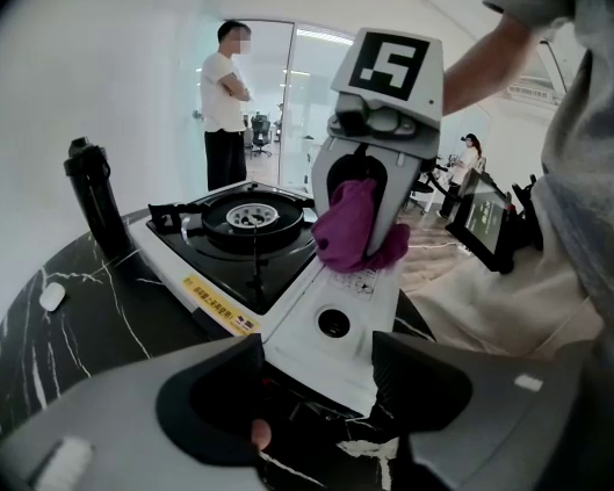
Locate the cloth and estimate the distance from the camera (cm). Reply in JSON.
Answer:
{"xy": [349, 232], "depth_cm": 13.2}

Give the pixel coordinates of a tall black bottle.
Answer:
(94,197)

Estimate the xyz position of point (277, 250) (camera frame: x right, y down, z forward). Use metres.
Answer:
(-0.029, 0.005, 0.176)

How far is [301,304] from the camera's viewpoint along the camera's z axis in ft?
0.421

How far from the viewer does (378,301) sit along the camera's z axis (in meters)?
0.136

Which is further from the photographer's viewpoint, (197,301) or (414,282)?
(414,282)

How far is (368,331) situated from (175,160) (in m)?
1.784

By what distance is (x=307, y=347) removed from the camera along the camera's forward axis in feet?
0.334

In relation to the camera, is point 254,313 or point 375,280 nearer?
point 254,313

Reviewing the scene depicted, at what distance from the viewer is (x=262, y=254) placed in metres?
0.168

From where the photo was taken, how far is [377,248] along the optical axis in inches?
6.13

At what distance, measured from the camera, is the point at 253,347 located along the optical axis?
0.270 feet

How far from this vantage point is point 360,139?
0.143 meters

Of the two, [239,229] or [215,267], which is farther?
[239,229]

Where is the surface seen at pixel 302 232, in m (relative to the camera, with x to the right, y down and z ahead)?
(-0.006, -0.015, 0.205)

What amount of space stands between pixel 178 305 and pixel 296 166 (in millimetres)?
2875

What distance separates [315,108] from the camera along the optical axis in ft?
7.440

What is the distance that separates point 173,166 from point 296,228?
1625 mm

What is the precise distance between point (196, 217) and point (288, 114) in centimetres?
284.6

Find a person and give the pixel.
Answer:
(225,105)
